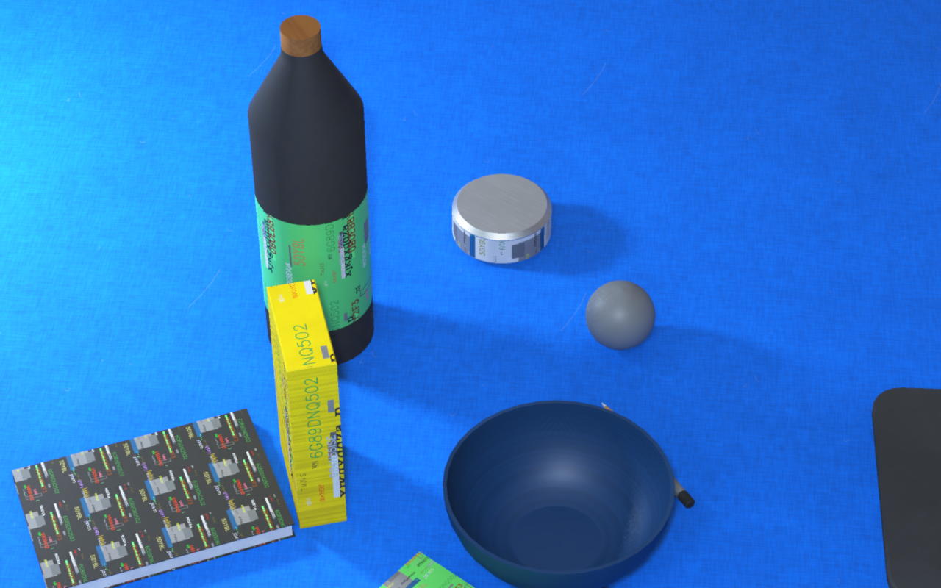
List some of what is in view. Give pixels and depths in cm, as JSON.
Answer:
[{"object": "book", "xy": [153, 503], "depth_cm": 176.2}, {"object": "box", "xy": [307, 403], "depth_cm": 167.0}]

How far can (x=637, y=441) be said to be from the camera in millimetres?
1750

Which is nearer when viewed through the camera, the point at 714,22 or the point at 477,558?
the point at 477,558

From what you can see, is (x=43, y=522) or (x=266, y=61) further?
(x=266, y=61)

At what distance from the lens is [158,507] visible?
175.9 centimetres

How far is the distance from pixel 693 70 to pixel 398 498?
0.59 meters

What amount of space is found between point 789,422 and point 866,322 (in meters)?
0.14

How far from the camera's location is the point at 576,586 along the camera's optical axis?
5.440 feet

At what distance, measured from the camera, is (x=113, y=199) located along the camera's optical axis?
203.7cm

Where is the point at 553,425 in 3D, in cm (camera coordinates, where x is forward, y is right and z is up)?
(177.5, 6.3, -10.0)

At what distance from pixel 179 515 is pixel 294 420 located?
0.14m

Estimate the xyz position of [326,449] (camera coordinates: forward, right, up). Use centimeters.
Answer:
(170.8, -10.6, -11.4)

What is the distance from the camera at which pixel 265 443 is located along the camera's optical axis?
5.992 ft

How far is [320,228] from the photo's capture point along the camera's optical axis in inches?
70.18

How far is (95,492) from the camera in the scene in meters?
1.77

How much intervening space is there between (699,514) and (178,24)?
0.77 metres

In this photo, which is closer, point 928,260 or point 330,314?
point 330,314

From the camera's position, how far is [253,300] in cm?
194.4
